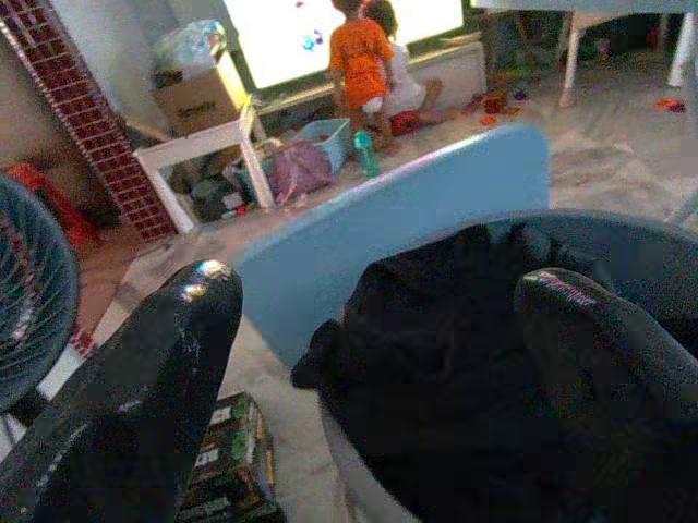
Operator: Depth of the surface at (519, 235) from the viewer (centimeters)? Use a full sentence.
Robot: Seen from the camera, the surface at (519, 235) lies at a depth of 40.5 cm.
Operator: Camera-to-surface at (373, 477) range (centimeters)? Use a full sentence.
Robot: Measured from the camera, the surface at (373, 477) is 25.3 cm away.
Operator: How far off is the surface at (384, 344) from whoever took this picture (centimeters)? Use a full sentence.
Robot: From where the picture was taken, the surface at (384, 344) is about 31.6 cm away.
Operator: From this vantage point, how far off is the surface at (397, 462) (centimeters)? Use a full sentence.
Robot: The scene depth at the surface at (397, 462) is 26.8 cm.
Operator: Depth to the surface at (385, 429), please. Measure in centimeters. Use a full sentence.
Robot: Looking through the camera, the surface at (385, 429) is about 28.0 cm away.
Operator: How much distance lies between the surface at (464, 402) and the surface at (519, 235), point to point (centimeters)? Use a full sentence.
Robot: A straight line from the surface at (464, 402) to the surface at (519, 235) would be 18.8 cm long.
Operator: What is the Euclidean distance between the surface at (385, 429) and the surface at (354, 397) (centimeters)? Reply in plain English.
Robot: Straight-line distance, the surface at (385, 429) to the surface at (354, 397): 3.3 cm.
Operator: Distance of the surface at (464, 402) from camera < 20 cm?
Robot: no
